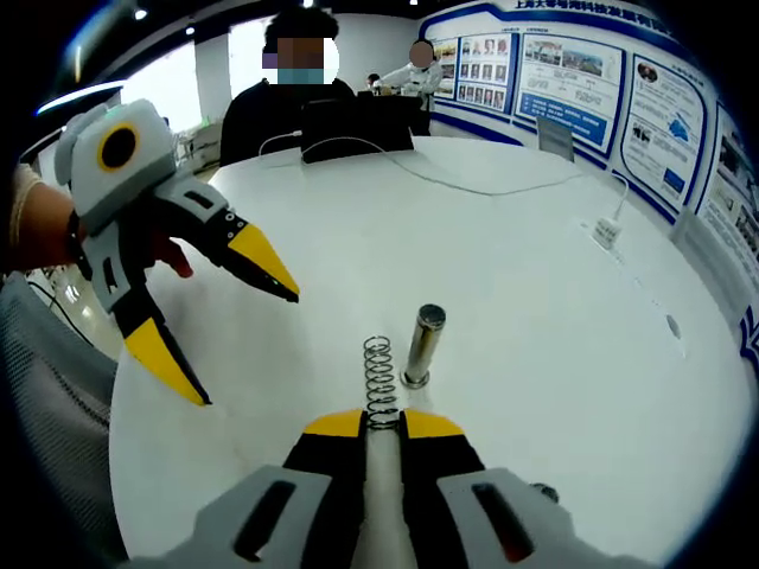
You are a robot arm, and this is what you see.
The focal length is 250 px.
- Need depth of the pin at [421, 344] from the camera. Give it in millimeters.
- ~102 millimeters
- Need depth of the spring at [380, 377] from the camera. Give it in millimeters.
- ~136 millimeters
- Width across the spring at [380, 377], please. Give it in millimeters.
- ~16 millimeters
